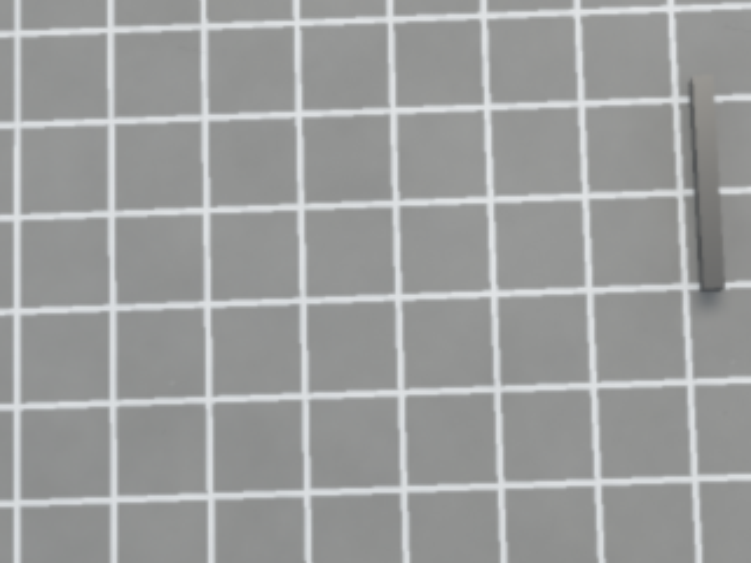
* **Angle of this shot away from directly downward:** 10°
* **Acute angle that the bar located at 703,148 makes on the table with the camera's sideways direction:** 88°
